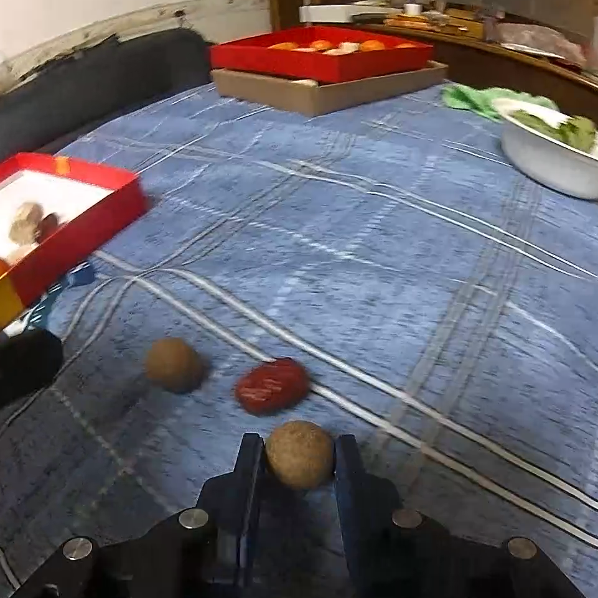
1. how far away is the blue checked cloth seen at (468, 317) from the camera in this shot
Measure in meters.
0.162 m
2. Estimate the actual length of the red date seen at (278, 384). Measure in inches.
1.1 in
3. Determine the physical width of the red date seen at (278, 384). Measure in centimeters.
1.8 cm
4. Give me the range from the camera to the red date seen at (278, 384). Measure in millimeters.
134 mm
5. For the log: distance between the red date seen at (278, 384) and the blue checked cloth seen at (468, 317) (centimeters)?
9.4 cm
